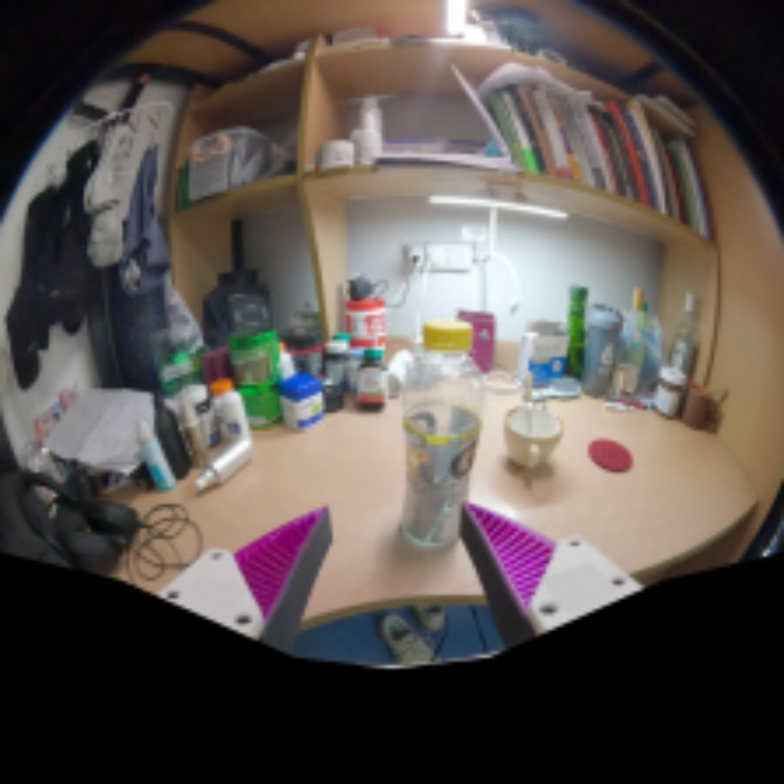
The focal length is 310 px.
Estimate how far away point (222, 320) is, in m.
0.638
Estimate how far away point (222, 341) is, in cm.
65.7
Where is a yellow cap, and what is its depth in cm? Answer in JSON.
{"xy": [446, 334], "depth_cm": 23.1}
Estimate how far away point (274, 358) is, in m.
0.512
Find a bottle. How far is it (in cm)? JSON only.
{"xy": [442, 386], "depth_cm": 23.1}
